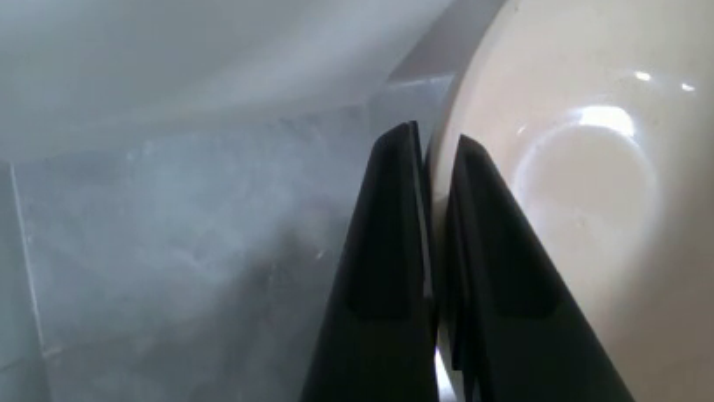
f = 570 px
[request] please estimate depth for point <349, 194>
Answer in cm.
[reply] 79.3 cm.
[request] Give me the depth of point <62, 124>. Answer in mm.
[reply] 527 mm.
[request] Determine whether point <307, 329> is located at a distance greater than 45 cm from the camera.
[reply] Yes.
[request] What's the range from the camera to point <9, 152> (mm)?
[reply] 614 mm.
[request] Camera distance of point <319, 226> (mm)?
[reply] 784 mm.
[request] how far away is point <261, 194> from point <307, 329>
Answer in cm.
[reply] 19.1 cm.
